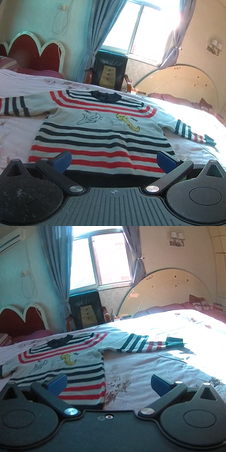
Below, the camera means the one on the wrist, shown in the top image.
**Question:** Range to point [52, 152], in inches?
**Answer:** 11.2

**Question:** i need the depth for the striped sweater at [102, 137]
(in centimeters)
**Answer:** 38.0

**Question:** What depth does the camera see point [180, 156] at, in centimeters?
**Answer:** 39.3

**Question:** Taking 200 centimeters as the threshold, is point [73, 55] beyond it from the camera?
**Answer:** no

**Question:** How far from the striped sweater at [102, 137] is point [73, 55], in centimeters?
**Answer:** 167.7

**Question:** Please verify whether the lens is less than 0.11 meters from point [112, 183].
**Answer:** no

